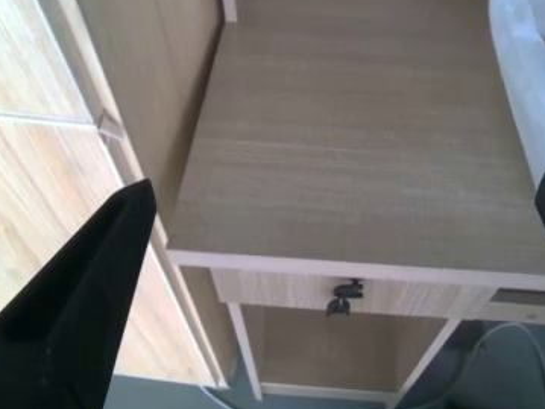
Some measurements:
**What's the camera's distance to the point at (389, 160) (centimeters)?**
48.1 centimeters.

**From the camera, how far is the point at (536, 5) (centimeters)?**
50.0 centimeters.

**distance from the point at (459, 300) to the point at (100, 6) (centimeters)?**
41.6 centimeters.

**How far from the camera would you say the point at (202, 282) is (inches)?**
26.8 inches.

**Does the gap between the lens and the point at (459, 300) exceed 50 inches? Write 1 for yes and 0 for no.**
0

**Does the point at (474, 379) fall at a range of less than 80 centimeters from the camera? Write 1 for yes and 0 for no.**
0

